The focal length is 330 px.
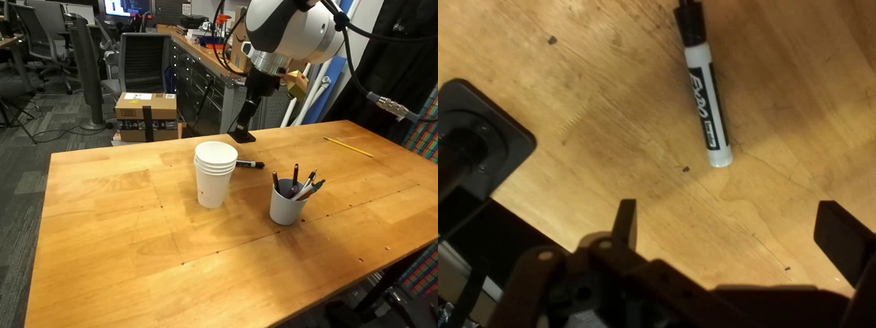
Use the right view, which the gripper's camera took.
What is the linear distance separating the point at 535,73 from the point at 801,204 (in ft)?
0.80

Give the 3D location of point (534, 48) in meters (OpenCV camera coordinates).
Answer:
(-0.084, -0.080, 0.233)

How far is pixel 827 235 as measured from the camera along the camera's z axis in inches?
5.77

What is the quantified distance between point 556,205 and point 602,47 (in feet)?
0.49

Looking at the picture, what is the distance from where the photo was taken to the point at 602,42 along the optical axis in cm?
23.0

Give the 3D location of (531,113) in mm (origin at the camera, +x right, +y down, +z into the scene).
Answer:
(-97, -38, 259)

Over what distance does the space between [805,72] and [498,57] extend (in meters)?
0.22

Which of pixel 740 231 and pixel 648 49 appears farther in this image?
pixel 740 231

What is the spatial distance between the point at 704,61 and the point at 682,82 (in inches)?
1.15

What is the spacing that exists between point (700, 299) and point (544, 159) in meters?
0.23

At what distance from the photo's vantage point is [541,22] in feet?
0.74

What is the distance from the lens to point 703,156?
27.3 cm

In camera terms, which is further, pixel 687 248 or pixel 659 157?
pixel 687 248

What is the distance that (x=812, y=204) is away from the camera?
11.63 inches

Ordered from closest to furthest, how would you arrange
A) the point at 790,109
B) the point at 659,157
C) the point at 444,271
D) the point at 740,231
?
the point at 790,109, the point at 659,157, the point at 740,231, the point at 444,271

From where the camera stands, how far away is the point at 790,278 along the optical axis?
1.135 ft

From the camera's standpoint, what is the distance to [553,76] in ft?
0.80

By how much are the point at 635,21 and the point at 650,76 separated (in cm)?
3.8

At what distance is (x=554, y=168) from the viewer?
0.28 metres

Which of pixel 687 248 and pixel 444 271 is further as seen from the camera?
pixel 444 271

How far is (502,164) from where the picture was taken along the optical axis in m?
0.27

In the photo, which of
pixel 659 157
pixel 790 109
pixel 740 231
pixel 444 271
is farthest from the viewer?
pixel 444 271

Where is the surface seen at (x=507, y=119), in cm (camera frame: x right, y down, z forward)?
(-11.3, -3.4, 25.6)
